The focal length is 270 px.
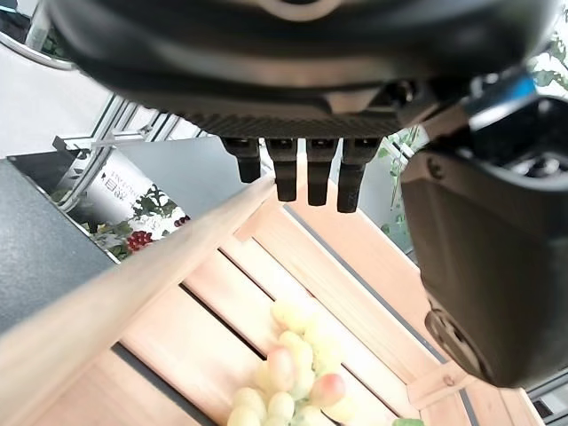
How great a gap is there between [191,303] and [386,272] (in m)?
0.235

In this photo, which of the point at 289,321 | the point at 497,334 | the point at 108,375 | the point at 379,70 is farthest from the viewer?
the point at 289,321

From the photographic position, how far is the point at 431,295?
9.2 centimetres

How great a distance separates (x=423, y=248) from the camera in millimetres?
83

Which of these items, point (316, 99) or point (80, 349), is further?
point (80, 349)

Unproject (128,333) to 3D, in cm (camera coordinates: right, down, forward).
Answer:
(-11.3, 7.4, 17.8)

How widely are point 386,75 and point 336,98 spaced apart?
0.011m

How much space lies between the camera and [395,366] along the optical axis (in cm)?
35.9

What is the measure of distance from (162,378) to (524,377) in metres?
0.195

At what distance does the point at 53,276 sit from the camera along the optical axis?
183 mm

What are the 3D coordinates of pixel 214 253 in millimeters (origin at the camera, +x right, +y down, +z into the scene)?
(-88, 33, 283)

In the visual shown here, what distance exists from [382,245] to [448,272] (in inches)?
10.48

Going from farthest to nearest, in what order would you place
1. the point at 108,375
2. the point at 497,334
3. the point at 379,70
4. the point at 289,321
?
the point at 289,321, the point at 108,375, the point at 497,334, the point at 379,70

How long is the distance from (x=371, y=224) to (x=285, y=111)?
293 mm

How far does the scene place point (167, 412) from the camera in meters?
0.168

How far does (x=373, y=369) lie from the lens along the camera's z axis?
34.1 centimetres

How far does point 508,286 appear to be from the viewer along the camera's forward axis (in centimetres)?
7.0

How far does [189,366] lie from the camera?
19.5cm

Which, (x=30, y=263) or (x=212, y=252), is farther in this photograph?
(x=212, y=252)

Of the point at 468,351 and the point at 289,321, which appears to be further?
the point at 289,321

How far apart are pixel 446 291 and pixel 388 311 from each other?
0.963ft

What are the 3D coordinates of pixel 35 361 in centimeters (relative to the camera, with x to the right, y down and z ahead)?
(-7.6, 4.0, 7.5)

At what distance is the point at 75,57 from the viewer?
0.173 ft
